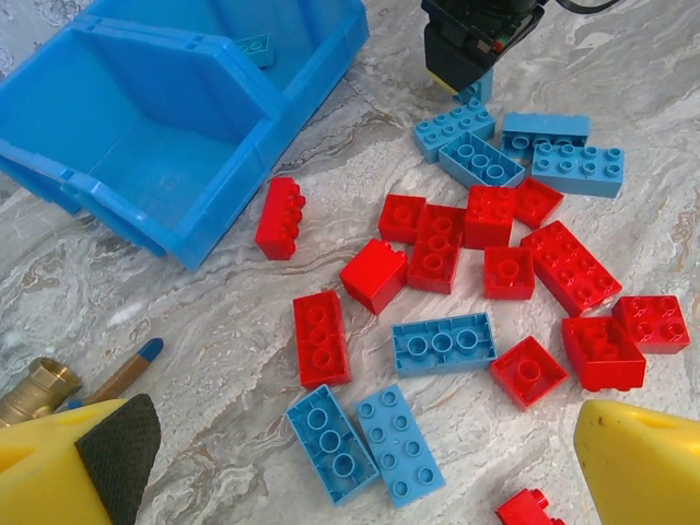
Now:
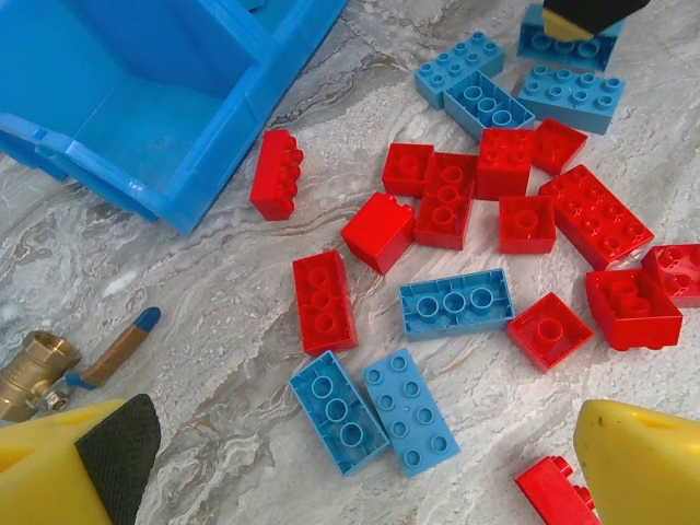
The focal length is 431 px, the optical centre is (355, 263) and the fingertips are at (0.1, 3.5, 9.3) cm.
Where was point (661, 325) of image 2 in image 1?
[628, 368]
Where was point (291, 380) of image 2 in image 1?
[287, 411]
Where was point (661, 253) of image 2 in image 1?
[628, 302]
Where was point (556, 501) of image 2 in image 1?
out of view
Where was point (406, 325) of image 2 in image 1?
[397, 362]
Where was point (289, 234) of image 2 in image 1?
[289, 273]
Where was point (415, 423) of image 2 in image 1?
[403, 455]
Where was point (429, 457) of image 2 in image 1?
[416, 488]
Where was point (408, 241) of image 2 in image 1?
[401, 284]
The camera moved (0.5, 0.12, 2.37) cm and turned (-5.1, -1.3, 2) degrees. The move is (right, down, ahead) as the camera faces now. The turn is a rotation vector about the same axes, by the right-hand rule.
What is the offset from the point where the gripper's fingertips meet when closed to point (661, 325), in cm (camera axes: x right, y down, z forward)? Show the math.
In image 1: (628, 368)
Lens distortion: small
Without the rotation = (628, 368) rotated by (5.1, 1.3, -2) degrees = (640, 320)
Shift in x = 640 - 661 = -21 px
Pixels from centre = 640 - 355 = 285 px
Depth = (focal length · move right - pixels from centre · move ahead) / shift = (431 · 0.5 - 285 · 2.37) / (-21) = (215.5 - 675.45) / (-21) = -459.95 / (-21) = 21.9 cm
Right of the camera ≈ 15.8 cm
Down from the camera ≈ 3.2 cm
Offset = (right, down, depth) - fingertips = (15.8, 3.2, 21.9) - (0.1, 3.5, 9.3) = (15.7, -0.3, 12.6) cm
Between the fingers? no
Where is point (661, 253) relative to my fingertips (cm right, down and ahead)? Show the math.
In image 1: (628, 302)
Lens distortion: small
Without the rotation = (628, 302) rotated by (5.1, 1.3, -2) degrees = (642, 254)
Shift in x = 642 - 661 = -19 px
Pixels from centre = 642 - 355 = 287 px
Depth = (focal length · move right - pixels from centre · move ahead) / shift = (431 · 0.5 - 287 · 2.37) / (-19) = (215.5 - 680.19) / (-19) = -464.69 / (-19) = 24.5 cm
Right of the camera ≈ 17.7 cm
Down from the camera ≈ -0.6 cm
Offset = (right, down, depth) - fingertips = (17.7, -0.6, 24.5) - (0.1, 3.5, 9.3) = (17.6, -4.1, 15.2) cm
Between the fingers? no
